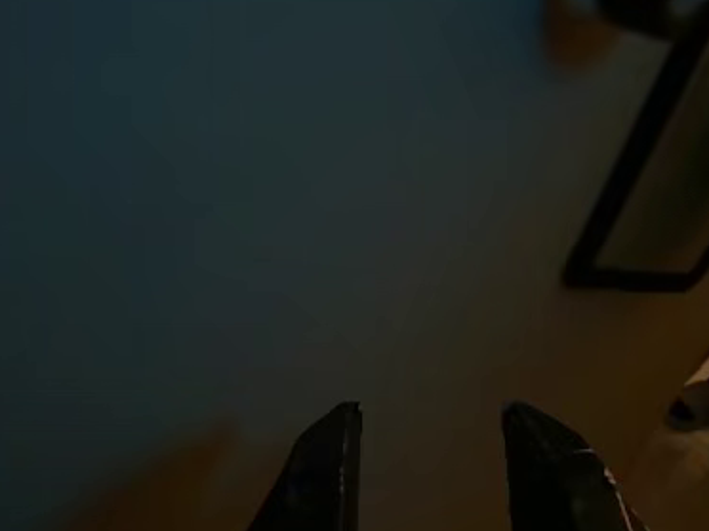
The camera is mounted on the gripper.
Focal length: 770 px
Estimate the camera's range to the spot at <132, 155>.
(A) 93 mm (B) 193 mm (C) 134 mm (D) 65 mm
(A)
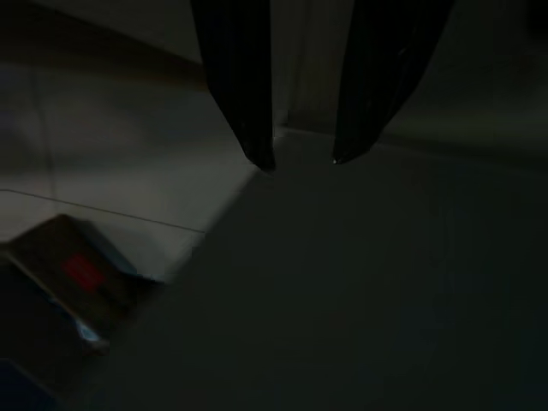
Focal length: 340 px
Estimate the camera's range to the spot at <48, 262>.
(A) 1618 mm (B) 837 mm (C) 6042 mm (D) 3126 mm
(B)
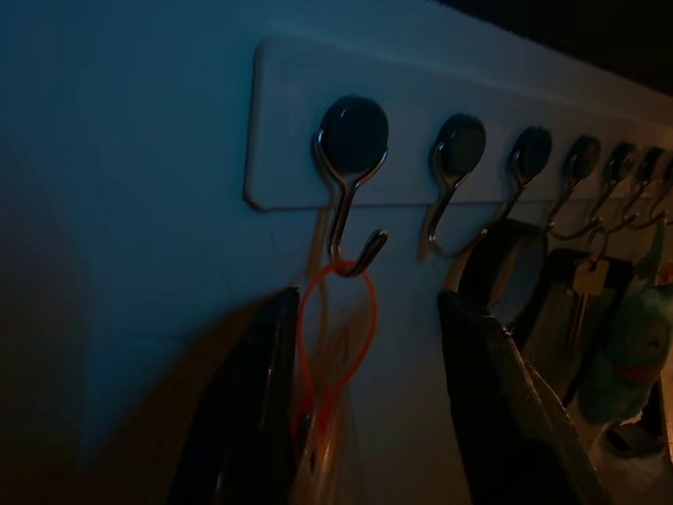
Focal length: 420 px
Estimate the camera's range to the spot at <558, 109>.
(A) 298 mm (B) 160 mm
(B)
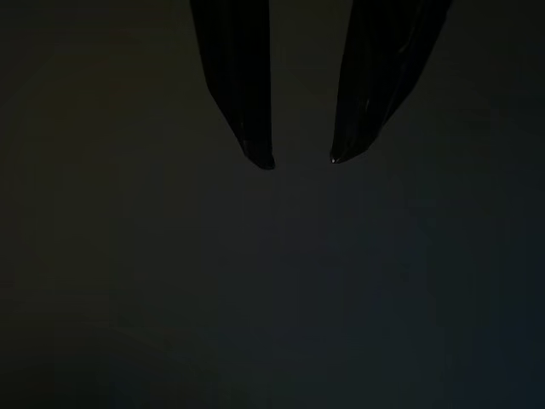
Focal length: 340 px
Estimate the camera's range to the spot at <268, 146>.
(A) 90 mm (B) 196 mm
(A)
